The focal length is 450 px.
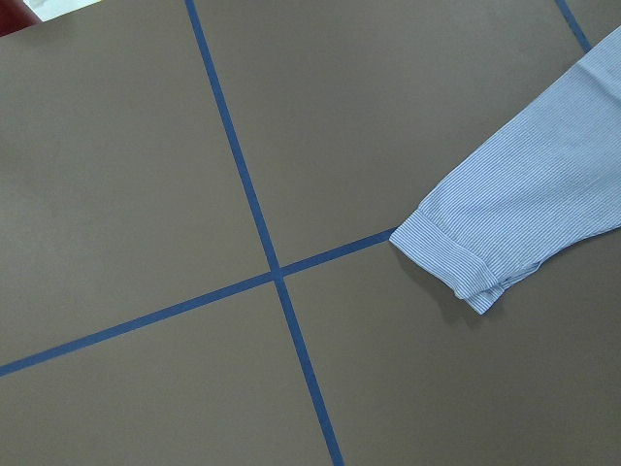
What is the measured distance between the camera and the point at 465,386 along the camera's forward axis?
42.2 centimetres

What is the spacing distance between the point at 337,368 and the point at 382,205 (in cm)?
17.1

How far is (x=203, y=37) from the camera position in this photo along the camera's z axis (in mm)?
532

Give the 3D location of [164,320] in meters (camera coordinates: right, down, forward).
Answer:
(-0.148, 0.086, 0.457)

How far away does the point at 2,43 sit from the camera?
1.809 feet

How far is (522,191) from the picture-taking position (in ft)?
1.502

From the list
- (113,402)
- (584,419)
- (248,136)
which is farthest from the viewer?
(248,136)

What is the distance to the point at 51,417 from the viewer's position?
1.457ft

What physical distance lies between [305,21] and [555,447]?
510mm

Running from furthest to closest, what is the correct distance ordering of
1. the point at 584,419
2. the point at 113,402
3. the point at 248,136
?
the point at 248,136
the point at 113,402
the point at 584,419

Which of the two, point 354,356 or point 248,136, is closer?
point 354,356

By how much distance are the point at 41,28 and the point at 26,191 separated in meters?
0.212

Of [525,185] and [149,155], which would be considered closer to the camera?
[525,185]

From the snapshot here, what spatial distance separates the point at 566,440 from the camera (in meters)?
0.405

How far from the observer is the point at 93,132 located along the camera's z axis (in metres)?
0.513

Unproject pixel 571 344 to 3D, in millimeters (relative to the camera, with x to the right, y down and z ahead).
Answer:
(245, 102, 424)

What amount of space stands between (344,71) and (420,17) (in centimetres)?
10.9

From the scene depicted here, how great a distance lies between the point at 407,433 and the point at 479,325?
12.2 cm

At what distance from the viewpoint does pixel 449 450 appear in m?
0.411

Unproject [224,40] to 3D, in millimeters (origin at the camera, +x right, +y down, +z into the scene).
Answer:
(-101, -229, 529)

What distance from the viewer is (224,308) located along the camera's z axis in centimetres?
45.6

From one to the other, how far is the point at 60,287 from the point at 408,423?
377 millimetres
